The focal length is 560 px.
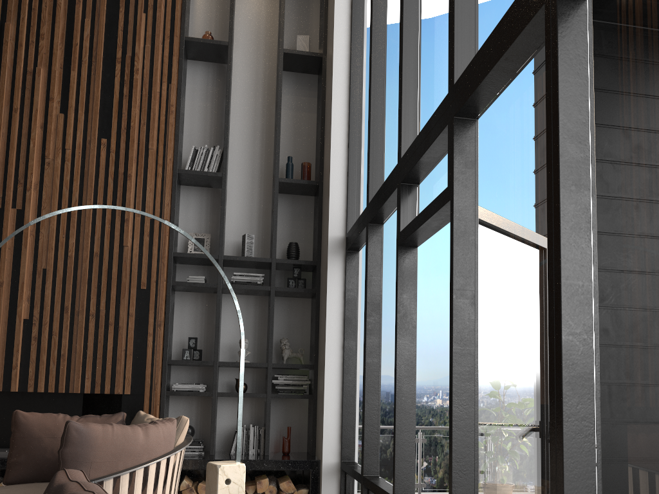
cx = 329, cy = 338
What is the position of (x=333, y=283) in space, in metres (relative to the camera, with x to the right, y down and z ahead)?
(0.04, -0.50, 5.14)

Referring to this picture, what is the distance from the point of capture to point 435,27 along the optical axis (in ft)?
10.7

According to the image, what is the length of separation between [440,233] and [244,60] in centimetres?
2036

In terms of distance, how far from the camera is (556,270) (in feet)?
5.63

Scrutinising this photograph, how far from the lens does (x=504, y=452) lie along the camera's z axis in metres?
2.22

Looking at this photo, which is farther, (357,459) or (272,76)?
(272,76)

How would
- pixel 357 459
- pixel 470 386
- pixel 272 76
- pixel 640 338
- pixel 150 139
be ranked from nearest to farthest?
pixel 640 338, pixel 470 386, pixel 357 459, pixel 150 139, pixel 272 76

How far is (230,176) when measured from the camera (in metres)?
5.84

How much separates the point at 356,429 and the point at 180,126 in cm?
339

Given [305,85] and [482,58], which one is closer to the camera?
[482,58]

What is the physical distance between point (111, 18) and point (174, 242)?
2167mm

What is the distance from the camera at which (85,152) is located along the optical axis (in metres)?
5.14

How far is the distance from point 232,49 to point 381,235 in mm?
2830

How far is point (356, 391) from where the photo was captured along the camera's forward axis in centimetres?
495

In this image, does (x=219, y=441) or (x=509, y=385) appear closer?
(x=509, y=385)

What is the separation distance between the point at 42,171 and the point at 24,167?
149 millimetres

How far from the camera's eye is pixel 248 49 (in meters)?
5.99

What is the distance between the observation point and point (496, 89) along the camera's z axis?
238cm

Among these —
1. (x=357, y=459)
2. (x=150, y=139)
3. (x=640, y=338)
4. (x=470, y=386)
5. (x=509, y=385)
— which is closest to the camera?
(x=640, y=338)

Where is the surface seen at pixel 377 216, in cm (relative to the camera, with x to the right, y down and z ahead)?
(35, -90, 413)

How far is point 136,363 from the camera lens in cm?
505

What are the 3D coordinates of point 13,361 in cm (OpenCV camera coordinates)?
(-272, 19, 485)

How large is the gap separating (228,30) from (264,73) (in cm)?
58
